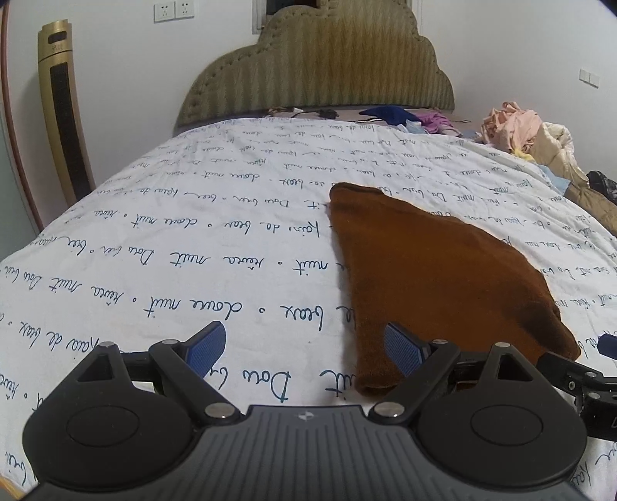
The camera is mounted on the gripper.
1. What depth would a depth sensor at the camera report for point (397, 54), in inches? Number only.
55.7
2. Work out how far point (248, 175) is from point (410, 125). Measure in inches. Number only.
33.8
3. What is the direct line distance between point (242, 264) and point (380, 18), in inches? Number only.
68.2
4. Estimate the real-world distance between point (397, 54) and point (481, 300). Measure in inches. Number only.
71.4
